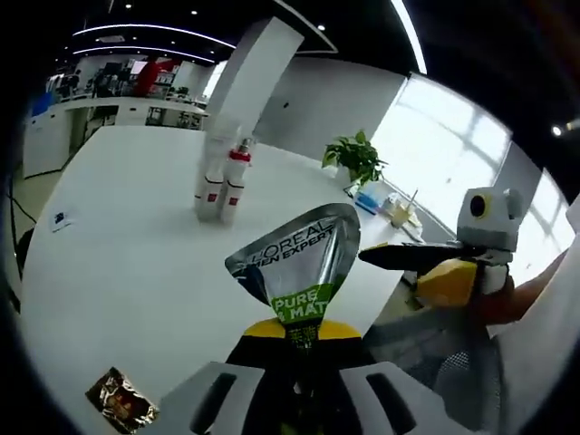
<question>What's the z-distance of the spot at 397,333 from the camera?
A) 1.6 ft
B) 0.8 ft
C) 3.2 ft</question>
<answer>B) 0.8 ft</answer>
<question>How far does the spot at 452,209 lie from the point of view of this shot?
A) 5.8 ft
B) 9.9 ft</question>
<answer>A) 5.8 ft</answer>
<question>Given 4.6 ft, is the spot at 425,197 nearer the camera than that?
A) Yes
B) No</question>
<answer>B) No</answer>
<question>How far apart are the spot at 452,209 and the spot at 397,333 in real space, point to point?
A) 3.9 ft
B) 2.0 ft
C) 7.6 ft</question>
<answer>C) 7.6 ft</answer>
